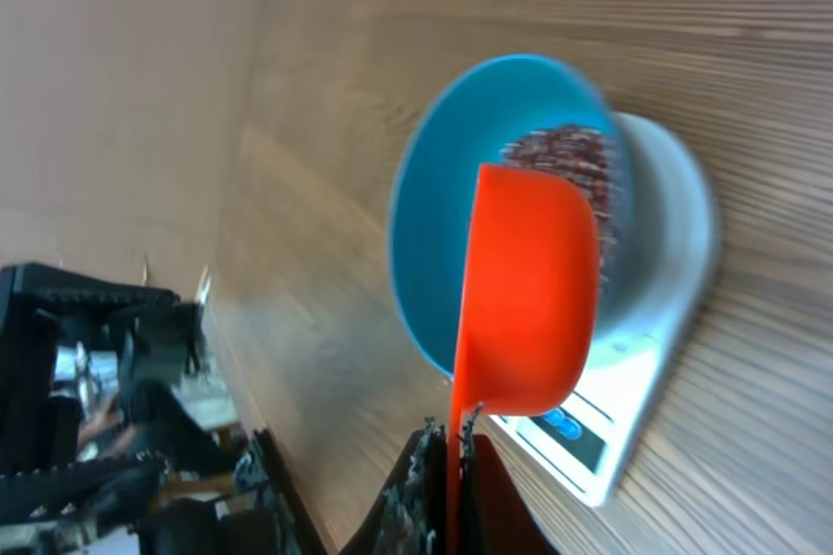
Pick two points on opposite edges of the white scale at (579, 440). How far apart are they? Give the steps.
True size ≈ 21.0 cm
Opposite edges: (550, 473), (683, 145)
Apparent size = sqrt((683 - 550)^2 + (473 - 145)^2) = 354 px
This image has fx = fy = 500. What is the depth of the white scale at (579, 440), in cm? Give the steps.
Depth = focal length * true size / apparent size = 500 * 21.0 / 354 = 29.7 cm
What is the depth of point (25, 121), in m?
0.73
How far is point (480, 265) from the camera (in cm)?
10.2
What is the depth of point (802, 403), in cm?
23.2
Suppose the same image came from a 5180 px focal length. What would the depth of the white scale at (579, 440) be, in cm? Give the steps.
Depth = focal length * true size / apparent size = 5180 * 21.0 / 354 = 307.3 cm
